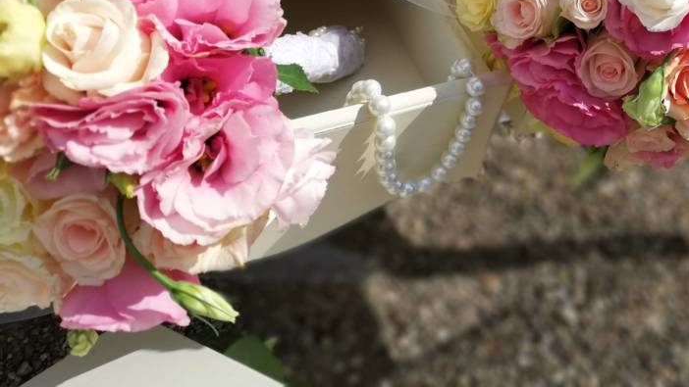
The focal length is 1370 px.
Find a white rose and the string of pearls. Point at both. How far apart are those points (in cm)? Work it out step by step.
White rose: pixel (98, 48), depth ≈ 68.3 cm
String of pearls: pixel (391, 131), depth ≈ 84.7 cm
Offset across the image ≈ 14.4 cm
Depth offset = 84.7 - 68.3 = 16.4 cm
Distance = sqrt(offset across the image^2 + depth offset^2) = sqrt(14.4^2 + 16.4^2) = 21.8 cm
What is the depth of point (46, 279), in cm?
72.1
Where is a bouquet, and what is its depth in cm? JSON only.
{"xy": [640, 11], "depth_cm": 78.0}
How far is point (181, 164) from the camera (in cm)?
70.2
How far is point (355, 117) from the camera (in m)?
0.83
